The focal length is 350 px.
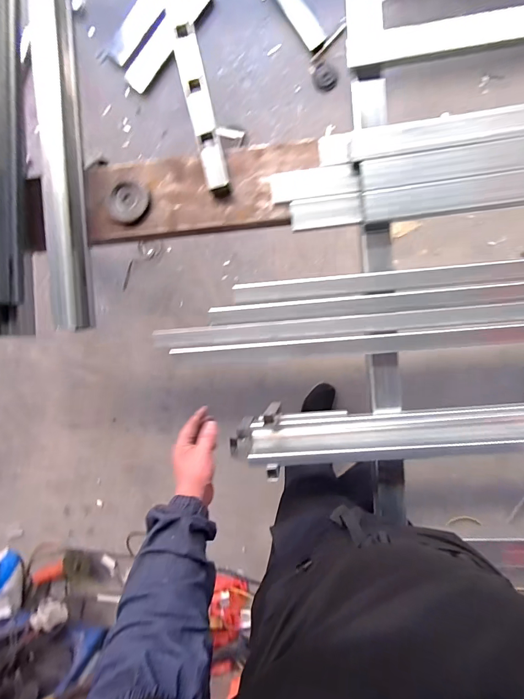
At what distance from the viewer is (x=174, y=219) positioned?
73.1 centimetres

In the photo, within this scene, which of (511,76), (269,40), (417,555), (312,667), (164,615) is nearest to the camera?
(312,667)

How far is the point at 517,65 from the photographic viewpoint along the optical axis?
1304 millimetres

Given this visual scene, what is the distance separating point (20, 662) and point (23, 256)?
1393 mm

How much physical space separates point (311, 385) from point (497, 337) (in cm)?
73.8

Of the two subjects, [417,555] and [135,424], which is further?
[135,424]

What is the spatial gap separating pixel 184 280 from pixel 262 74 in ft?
2.99

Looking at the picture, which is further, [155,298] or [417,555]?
[155,298]

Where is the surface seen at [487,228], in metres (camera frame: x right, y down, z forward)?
(0.862, -0.463, 1.354)

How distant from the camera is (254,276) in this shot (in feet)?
4.76

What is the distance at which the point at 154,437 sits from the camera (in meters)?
1.48

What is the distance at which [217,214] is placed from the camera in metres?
0.72

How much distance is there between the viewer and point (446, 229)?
4.360 ft

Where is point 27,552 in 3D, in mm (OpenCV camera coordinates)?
(-997, 862, 1507)

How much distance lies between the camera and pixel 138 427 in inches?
58.53

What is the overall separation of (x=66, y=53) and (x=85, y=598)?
1847 mm

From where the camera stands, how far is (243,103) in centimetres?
146.5

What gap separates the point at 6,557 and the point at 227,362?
1234mm

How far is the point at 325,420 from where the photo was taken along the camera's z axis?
63.1 centimetres

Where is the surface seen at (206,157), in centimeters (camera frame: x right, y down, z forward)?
(-10.8, -37.1, 68.5)

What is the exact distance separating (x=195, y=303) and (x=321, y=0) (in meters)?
1.32

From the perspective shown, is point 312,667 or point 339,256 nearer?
point 312,667

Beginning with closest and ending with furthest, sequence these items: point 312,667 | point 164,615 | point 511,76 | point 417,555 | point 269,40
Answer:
point 312,667 < point 417,555 < point 164,615 < point 511,76 < point 269,40
